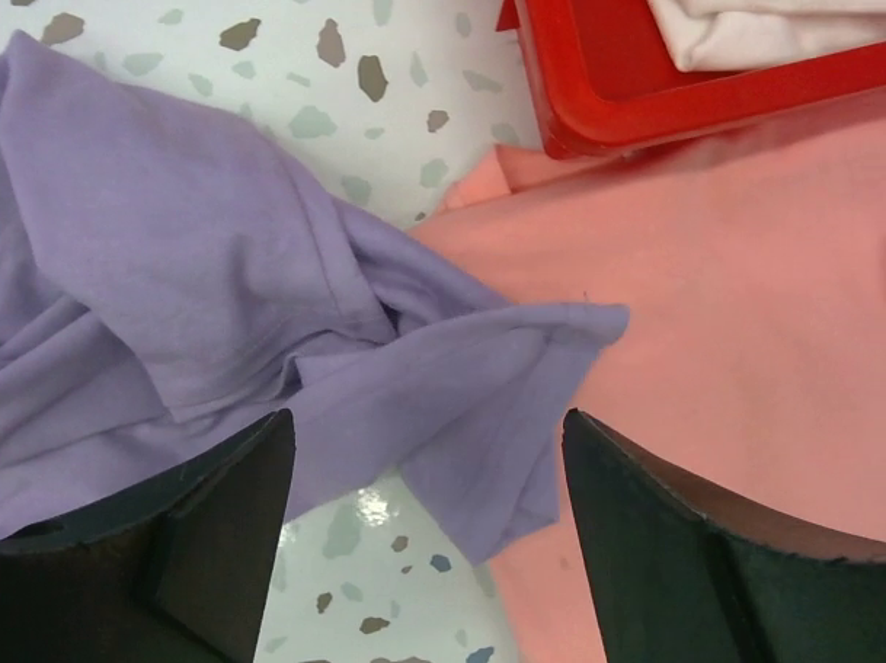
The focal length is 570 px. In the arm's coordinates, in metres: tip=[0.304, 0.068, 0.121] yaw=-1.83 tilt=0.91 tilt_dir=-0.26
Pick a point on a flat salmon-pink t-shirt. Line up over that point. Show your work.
Flat salmon-pink t-shirt: at (741, 335)
Where the gripper would land: (429, 411)
Offset right in the picture ≈ 0.127 m
Offset up in the picture ≈ 0.029 m
Picture right, in the arm's axes = (cos(yaw), sin(yaw)) = (cos(-1.83), sin(-1.83)) = (-0.256, -0.967)
Picture up, in the arm's axes = (-sin(yaw), cos(yaw)) = (0.967, -0.256)
Move = offset right × picture right + offset up × picture up = 0.127 × (-0.256, -0.967) + 0.029 × (0.967, -0.256) = (-0.004, -0.130) m
New position = tip + move = (0.304, 0.068) + (-0.004, -0.130) = (0.300, -0.062) m
Length of the move = √((-0.004)² + (-0.130)²) = 0.130 m
Lined up before the move (within 0.02 m)? 0.130 ≥ 0.02, so no
